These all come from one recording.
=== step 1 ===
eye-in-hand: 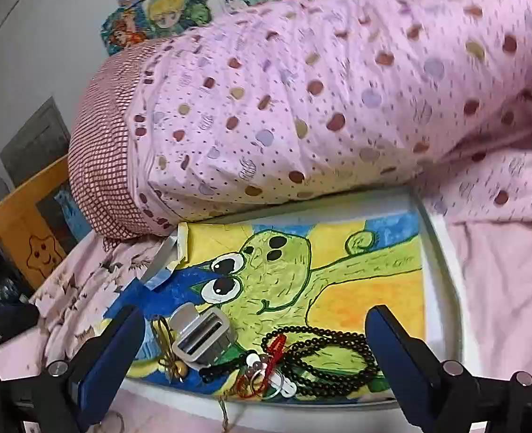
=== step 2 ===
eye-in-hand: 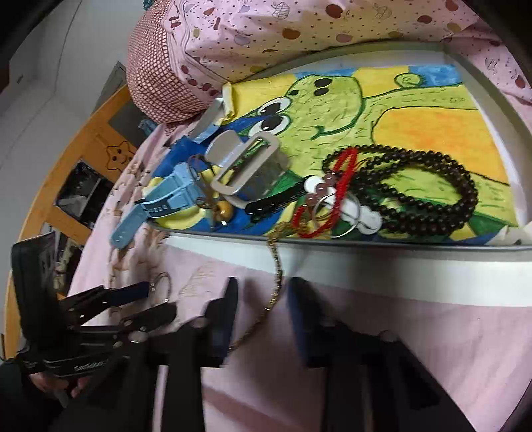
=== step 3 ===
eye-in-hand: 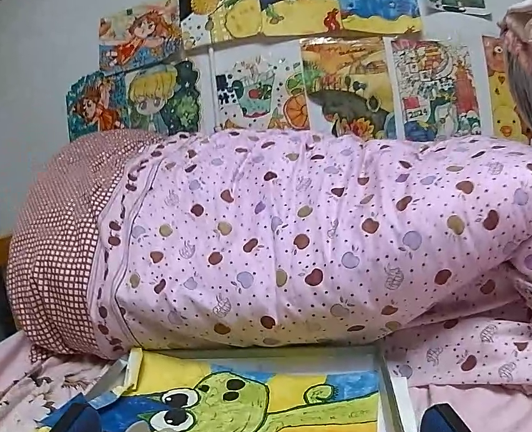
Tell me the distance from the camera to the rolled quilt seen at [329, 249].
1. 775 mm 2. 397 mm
2
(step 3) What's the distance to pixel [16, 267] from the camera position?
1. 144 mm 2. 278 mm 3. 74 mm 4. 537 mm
4
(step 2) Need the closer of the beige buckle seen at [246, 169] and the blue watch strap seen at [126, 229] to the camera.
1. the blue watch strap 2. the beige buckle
2
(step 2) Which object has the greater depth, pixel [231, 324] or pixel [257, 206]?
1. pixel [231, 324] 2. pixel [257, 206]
2
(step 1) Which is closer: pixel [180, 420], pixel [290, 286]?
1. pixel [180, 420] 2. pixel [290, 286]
1
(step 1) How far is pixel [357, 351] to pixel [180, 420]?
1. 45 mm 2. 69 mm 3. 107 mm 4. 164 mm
4
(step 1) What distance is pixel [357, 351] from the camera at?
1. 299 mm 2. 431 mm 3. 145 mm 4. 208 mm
4
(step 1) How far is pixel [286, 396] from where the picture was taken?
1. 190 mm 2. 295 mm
1
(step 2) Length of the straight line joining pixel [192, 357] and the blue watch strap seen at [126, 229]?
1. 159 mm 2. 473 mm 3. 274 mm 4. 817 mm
1
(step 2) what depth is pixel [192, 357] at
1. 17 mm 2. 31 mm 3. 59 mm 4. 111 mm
3
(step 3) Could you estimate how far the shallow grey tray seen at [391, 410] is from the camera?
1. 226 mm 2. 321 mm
2
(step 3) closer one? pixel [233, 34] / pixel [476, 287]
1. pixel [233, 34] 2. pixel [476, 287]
2
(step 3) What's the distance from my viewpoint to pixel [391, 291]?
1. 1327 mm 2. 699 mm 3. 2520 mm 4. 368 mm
4
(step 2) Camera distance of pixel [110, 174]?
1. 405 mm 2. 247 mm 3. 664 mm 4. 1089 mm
1
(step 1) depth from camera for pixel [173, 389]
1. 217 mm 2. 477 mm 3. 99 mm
1
